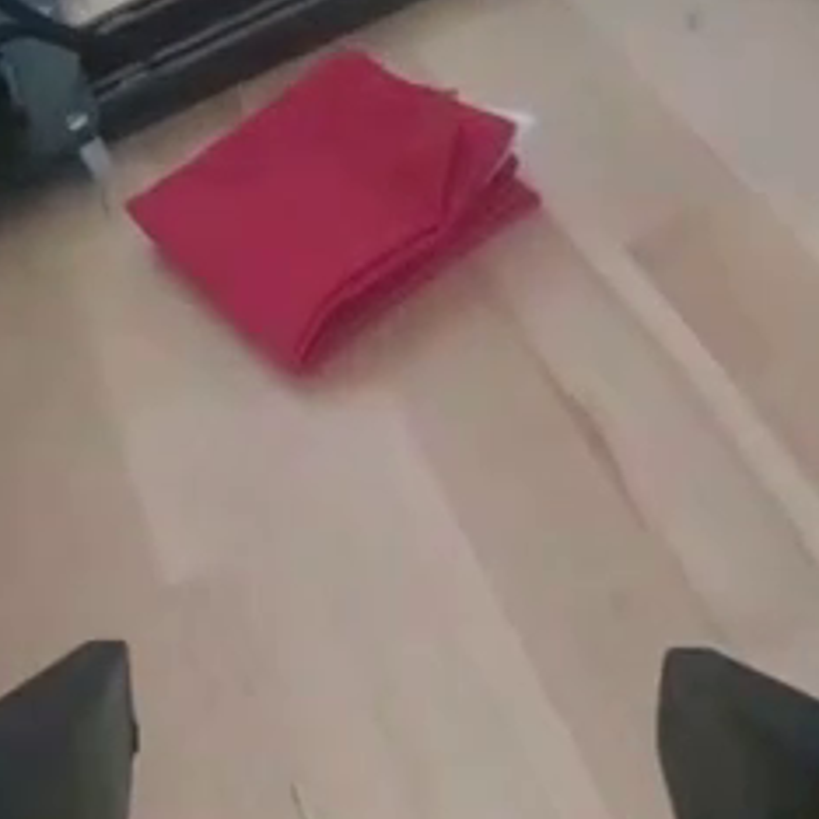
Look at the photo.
Input: From this photo, how wide is the red cloth at (355,187)?
(a) 239 millimetres
(b) 112 millimetres
(c) 53 millimetres
Output: b
Input: How far into the scene is the red cloth at (355,187), counting from the camera?
(a) 414 millimetres
(b) 145 millimetres
(c) 701 millimetres
(d) 245 millimetres
Output: a
